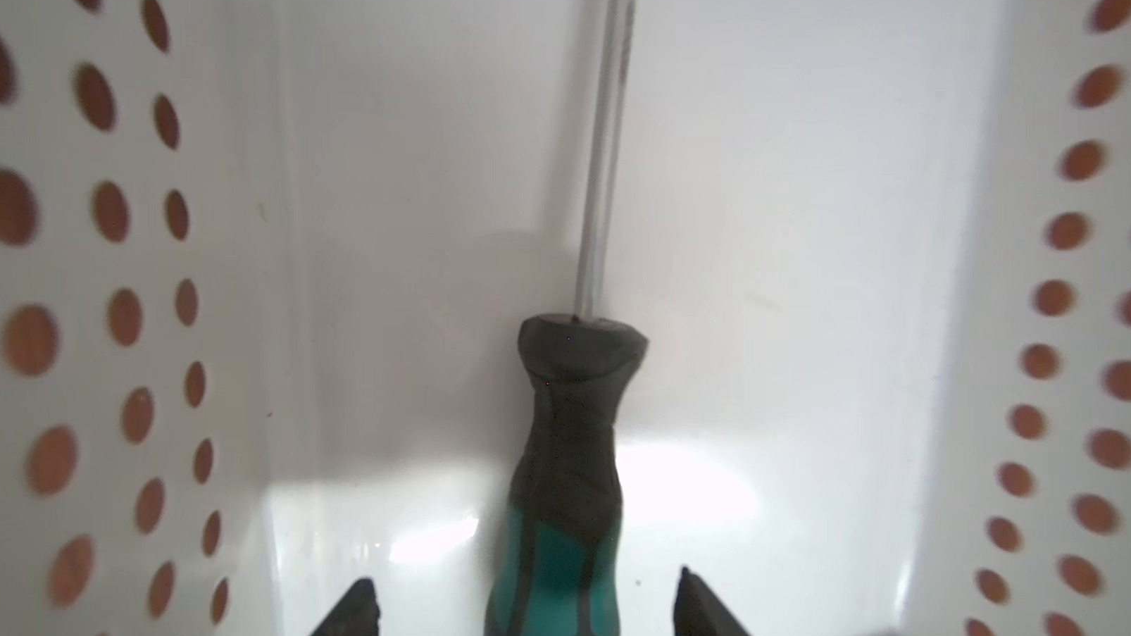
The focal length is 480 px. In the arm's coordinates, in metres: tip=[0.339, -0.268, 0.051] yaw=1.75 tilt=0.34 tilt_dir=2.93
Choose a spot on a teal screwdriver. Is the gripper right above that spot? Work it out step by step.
Teal screwdriver: at (552, 620)
Spot straight below the gripper: (523, 579)
Offset right in the picture: about 0.006 m
Offset up in the picture: about -0.007 m
Picture right, in the arm's axes = (cos(yaw), sin(yaw)) = (cos(1.75), sin(1.75)) = (-0.178, 0.984)
Picture up, in the arm's axes = (-sin(yaw), cos(yaw)) = (-0.984, -0.178)
Move = offset right * picture right + offset up * picture up = 0.006 * (-0.178, 0.984) + (-0.007) * (-0.984, -0.178) = (0.006, 0.007) m
Target = tip + move = (0.339, -0.268) + (0.006, 0.007) = (0.345, -0.261) m
Length of the move = sqrt(0.006^2 + 0.007^2) = 0.009 m
Lined up (within 0.02 m)? 0.009 < 0.02, so yes
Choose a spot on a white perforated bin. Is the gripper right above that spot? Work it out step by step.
White perforated bin: at (228, 119)
Spot straight below the gripper: (523, 579)
Offset right in the picture: about -0.062 m
Offset up in the picture: about 0.090 m
Picture right, in the arm's axes = (cos(yaw), sin(yaw)) = (cos(1.75), sin(1.75)) = (-0.178, 0.984)
Picture up, in the arm's axes = (-sin(yaw), cos(yaw)) = (-0.984, -0.178)
Move = offset right * picture right + offset up * picture up = -0.062 * (-0.178, 0.984) + 0.090 * (-0.984, -0.178) = (-0.078, -0.077) m
Target = tip + move = (0.339, -0.268) + (-0.078, -0.077) = (0.261, -0.345) m
Length of the move = sqrt((-0.078)^2 + (-0.077)^2) = 0.110 m
Lined up (within 0.02 m)? 0.110 >= 0.02, so no
